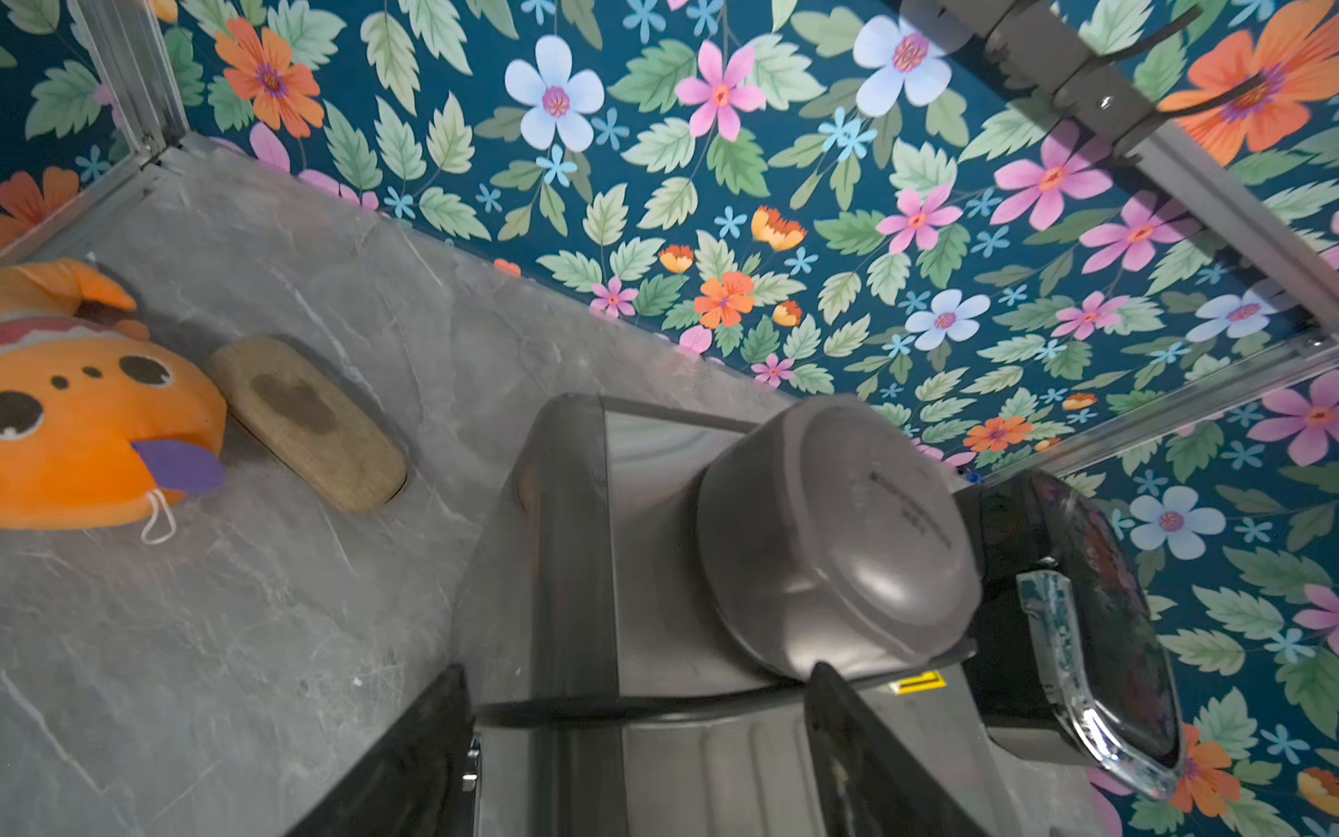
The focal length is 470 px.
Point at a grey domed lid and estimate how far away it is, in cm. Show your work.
Position in the image: (881, 530)
Edges: (786, 425), (969, 620)
Size in the image = √((969 − 786)² + (620 − 425)²) = 267 px
Real size ≈ 6.8 cm
Distance = focal length × real size ÷ size in the image = 470 × 6.8 ÷ 267 = 12.0 cm
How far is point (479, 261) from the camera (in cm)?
54.0
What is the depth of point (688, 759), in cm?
11.6
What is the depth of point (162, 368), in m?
0.279
